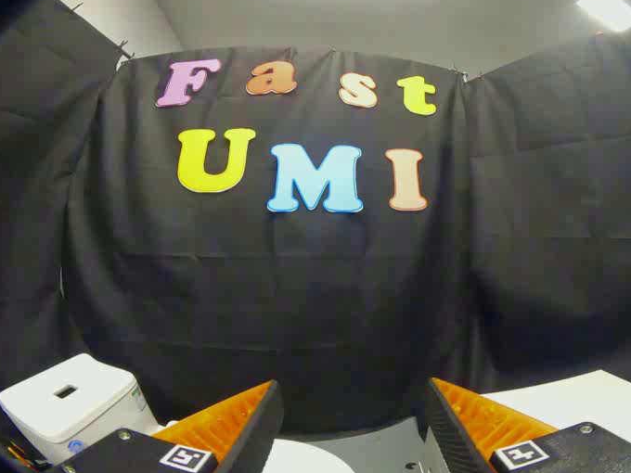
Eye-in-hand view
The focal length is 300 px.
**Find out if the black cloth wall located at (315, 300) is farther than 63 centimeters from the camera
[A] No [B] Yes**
[B]

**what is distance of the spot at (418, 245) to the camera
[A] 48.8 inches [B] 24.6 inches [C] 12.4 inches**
[A]

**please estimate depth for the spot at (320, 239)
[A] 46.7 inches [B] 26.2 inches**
[A]

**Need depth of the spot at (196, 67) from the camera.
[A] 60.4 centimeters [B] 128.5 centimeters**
[B]

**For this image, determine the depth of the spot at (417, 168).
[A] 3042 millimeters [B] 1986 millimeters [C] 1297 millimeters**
[C]

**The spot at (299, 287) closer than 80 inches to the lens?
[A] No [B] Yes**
[B]

